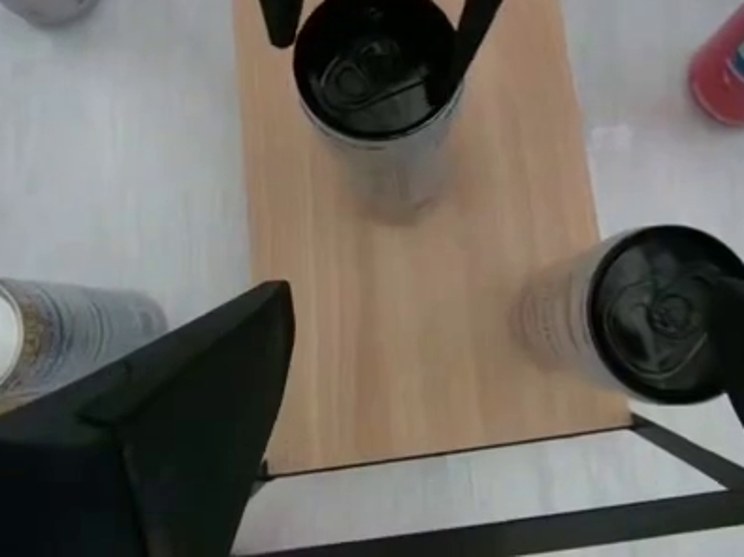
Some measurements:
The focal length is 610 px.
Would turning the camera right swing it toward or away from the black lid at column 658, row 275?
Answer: Toward
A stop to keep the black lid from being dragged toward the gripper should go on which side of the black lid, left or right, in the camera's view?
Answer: Left
